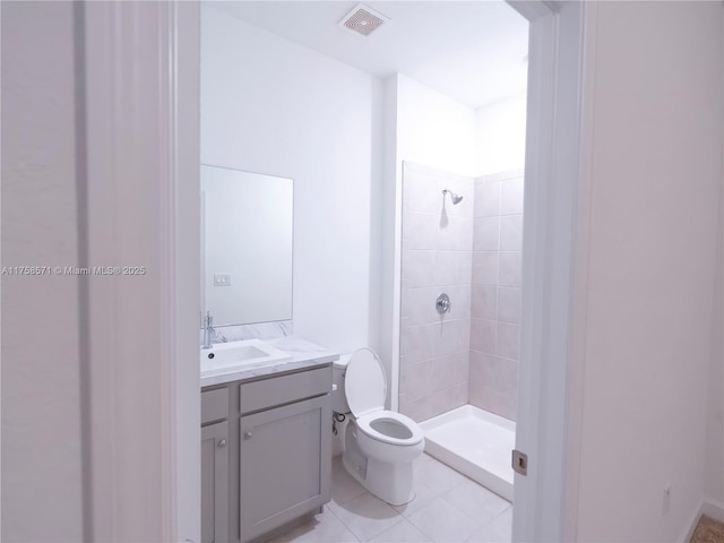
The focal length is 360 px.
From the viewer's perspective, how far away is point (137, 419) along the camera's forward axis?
0.33m

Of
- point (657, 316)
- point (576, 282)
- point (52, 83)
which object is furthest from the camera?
point (657, 316)

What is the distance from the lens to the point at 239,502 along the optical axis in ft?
5.15

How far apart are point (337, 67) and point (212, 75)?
33.4 inches

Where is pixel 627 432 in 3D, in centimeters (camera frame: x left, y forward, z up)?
(-83, 112, -50)

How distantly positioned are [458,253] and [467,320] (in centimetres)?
59

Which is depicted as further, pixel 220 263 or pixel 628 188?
pixel 220 263

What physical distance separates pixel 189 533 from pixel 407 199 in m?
2.37

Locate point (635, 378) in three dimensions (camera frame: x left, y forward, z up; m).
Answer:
(-0.87, 1.14, -0.34)

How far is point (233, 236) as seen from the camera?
203 cm

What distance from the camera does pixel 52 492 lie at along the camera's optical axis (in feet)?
1.02

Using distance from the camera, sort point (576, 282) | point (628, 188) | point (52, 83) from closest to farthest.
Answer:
1. point (52, 83)
2. point (576, 282)
3. point (628, 188)

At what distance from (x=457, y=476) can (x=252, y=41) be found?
2908 millimetres

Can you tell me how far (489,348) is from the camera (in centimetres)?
297

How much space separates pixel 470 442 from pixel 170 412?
2.78 meters

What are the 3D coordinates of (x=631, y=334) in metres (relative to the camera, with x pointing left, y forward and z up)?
(-0.83, 1.10, -0.19)

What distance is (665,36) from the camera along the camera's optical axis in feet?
4.01

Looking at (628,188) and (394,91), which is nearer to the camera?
(628,188)

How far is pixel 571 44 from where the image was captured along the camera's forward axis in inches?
31.6

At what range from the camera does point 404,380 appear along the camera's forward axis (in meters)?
2.62

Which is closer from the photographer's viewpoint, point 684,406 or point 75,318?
point 75,318

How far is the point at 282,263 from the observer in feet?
7.18

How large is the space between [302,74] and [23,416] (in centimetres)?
234
